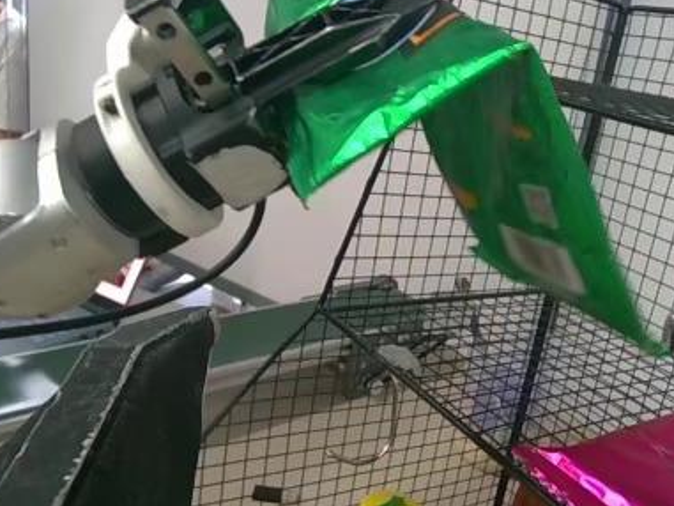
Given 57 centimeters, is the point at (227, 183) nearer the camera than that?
Yes
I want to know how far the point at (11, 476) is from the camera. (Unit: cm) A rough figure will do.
That's 7 centimeters.
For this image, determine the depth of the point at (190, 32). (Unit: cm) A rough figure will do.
Approximately 20 centimeters.
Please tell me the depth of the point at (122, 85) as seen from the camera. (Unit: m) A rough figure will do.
Somewhere near 0.22 meters.
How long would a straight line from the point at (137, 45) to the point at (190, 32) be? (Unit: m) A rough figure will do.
I get 0.03 meters.
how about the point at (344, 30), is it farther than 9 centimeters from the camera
Yes
